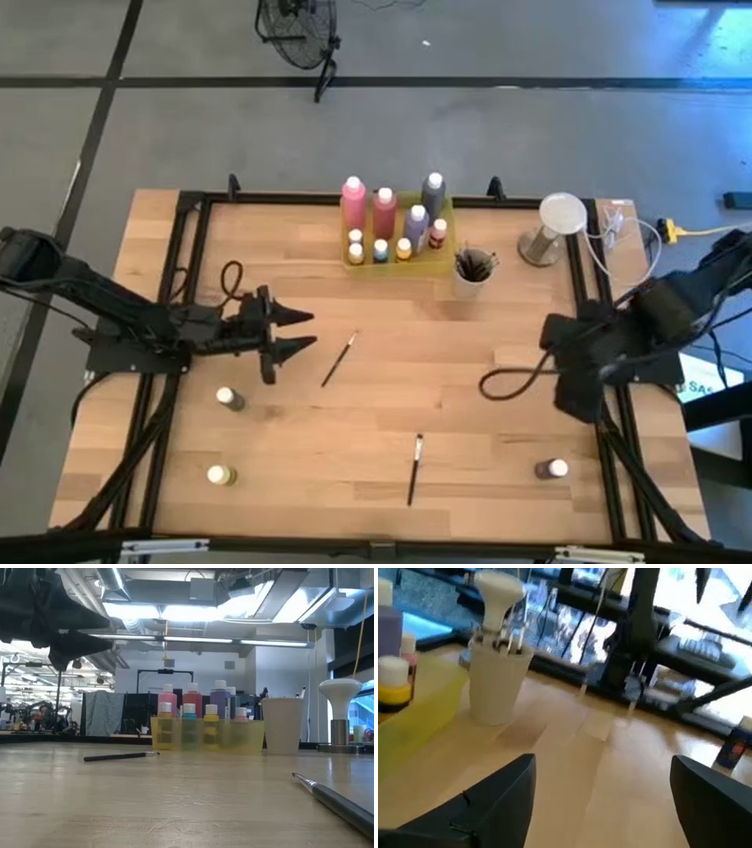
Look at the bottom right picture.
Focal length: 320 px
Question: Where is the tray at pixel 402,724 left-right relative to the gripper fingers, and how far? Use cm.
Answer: left by 17.3 centimeters

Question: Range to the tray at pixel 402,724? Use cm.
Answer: about 30.2 centimeters

